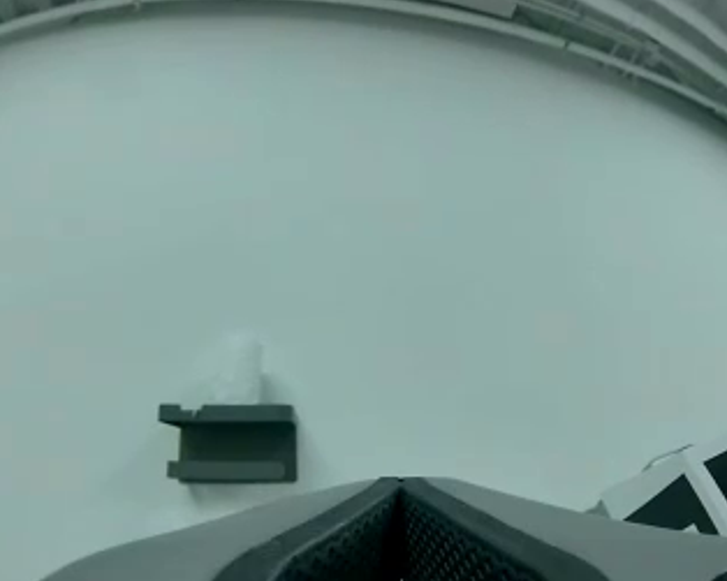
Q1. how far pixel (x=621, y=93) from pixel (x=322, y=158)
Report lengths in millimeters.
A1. Around 1610 mm

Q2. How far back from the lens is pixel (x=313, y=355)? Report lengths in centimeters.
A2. Around 52.5 cm

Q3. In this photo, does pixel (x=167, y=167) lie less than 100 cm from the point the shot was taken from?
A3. Yep

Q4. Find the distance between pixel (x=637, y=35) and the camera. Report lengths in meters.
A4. Around 1.424 m

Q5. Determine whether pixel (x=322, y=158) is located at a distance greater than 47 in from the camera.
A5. Nope

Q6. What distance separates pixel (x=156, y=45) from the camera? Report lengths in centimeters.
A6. Around 85.1 cm

